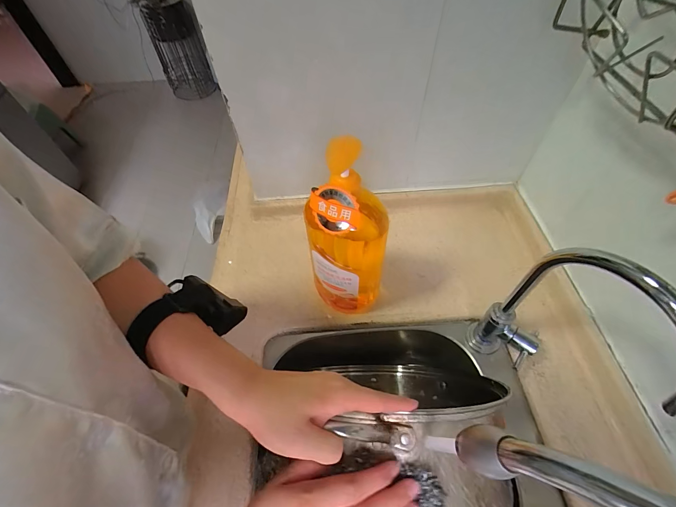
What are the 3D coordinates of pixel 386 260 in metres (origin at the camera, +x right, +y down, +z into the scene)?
(0.088, 0.013, 0.563)

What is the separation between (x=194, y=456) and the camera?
0.40m

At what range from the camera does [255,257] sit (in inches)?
22.43

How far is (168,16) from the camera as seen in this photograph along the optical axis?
1507mm

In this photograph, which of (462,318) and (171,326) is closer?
(171,326)

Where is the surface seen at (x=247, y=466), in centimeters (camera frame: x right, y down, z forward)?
(-11.4, 27.0, 39.3)

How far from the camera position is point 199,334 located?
0.29m

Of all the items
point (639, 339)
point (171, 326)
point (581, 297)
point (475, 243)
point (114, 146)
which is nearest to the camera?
point (171, 326)

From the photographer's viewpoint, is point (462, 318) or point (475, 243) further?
point (475, 243)

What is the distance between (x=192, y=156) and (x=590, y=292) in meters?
2.12

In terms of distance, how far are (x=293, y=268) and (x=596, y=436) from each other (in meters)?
0.48

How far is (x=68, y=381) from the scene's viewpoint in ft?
0.55

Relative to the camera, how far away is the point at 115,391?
0.21 metres

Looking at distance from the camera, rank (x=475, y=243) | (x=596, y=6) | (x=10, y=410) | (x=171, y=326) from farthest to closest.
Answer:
(x=475, y=243)
(x=596, y=6)
(x=171, y=326)
(x=10, y=410)

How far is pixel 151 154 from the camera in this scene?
200.5cm

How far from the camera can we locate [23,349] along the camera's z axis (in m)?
0.15

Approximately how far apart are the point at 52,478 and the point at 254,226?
0.49 meters

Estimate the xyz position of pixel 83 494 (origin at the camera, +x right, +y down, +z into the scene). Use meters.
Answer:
(-0.136, 0.129, 0.167)

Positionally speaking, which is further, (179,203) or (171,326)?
(179,203)

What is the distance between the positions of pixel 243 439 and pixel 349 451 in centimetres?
19.0

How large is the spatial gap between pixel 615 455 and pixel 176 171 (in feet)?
7.62

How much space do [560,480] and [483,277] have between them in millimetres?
418

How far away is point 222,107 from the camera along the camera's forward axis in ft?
5.72
